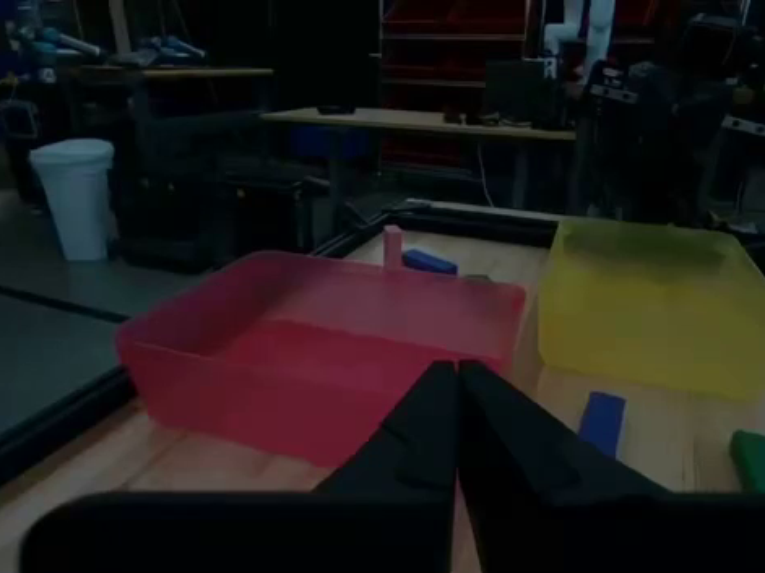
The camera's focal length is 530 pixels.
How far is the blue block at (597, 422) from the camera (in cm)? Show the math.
Physical size ≈ 2.5 cm
Edges: (582, 420), (621, 427)
Size in the image = √((621 − 582)² + (427 − 420)²) = 40 px
Distance from the camera = focal length × physical size / size in the image = 530 × 2.5 / 40 = 33.1 cm
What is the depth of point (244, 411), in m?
0.328
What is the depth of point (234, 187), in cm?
250.9
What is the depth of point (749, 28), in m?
0.471
